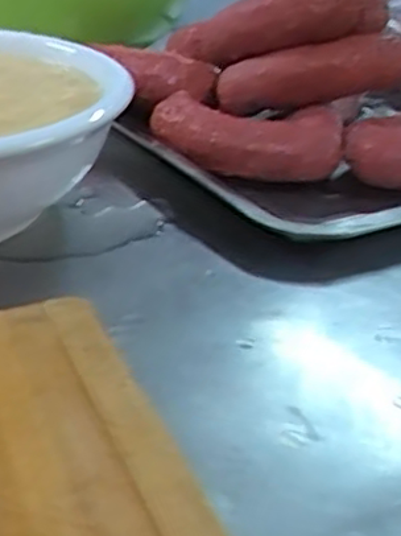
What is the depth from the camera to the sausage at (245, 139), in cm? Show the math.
Edge pixels: (149, 128), (342, 147)
Real size across the view ~ 12.8 cm
Size in pixels = sqrt((342 - 149)**2 + (147 - 128)**2) = 194 px
Focal length ~ 800 px
Depth = focal length * real size / size in pixels = 800 * 12.8 / 194 = 52.8 cm
